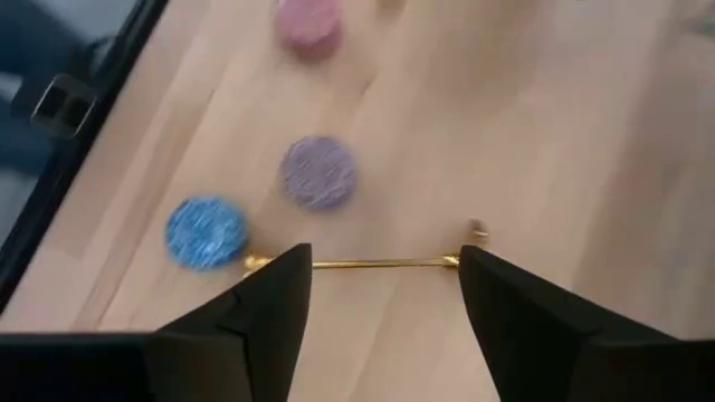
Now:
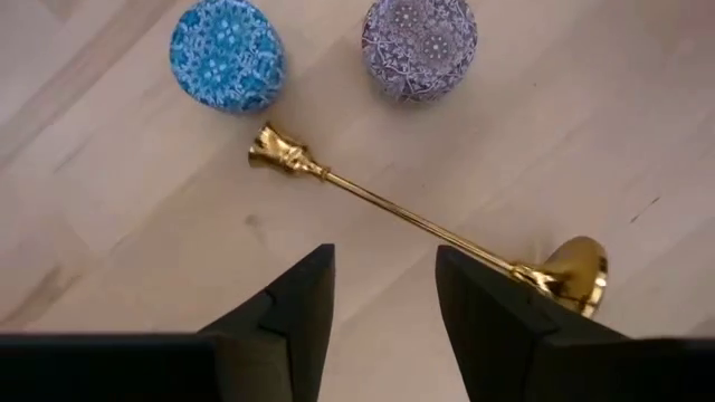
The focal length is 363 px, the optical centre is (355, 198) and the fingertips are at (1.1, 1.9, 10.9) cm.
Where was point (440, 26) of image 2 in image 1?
[326, 159]
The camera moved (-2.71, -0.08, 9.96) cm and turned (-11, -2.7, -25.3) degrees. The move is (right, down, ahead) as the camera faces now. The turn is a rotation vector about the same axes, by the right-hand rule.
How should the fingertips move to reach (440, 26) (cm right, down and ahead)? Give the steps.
Match in image 1: (326, 159)
Lens distortion: small
Corrected for the turn = (326, 159) rotated by (11, 2.7, 25.3) degrees = (378, 83)
Parallax in x = 378 - 440 = -62 px
Pixels from centre = 378 - 355 = 23 px
Depth = (focal length * move right - pixels from centre * move ahead) / parallax = (363 * (-2.71) - 23 * 9.96) / (-62) = (-983.73 - 229.08) / (-62) = -1212.81 / (-62) = 19.6 cm
Right of the camera = (x - centre x) * depth / focal length = (440 - 355) * 19.6 / 363 = 4.6 cm
Down from the camera = (y - centre y) * depth / focal length = (26 - 198) * 19.6 / 363 = -9.3 cm
From the fingertips = (right, down, depth) - fingertips = (4.6, -9.3, 19.6) - (1.1, 1.9, 10.9) = (3.5, -11.2, 8.7) cm
Would closing now pinch that exact spot? no
